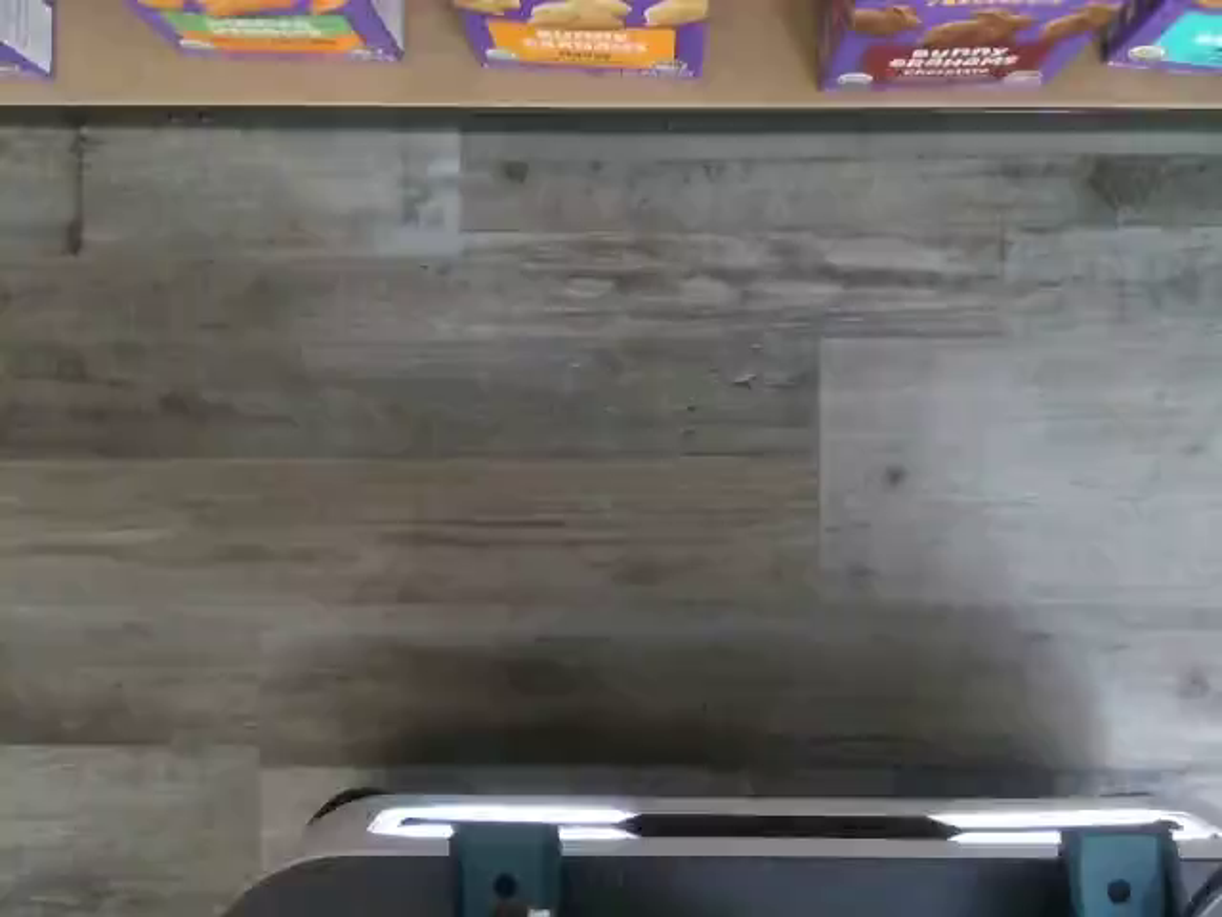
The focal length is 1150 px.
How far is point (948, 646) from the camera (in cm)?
78.7
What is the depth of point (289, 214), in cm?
79.7
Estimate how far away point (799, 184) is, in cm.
78.8
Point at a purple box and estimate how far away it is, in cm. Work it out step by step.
Location: (608, 37)
Endpoints: (468, 39), (705, 39)
Span in pixels = 705 - 468 = 237 px
Physical span ≈ 13.9 cm
Depth = focal length · physical span / span in pixels = 1150 · 13.9 / 237 = 67.4 cm
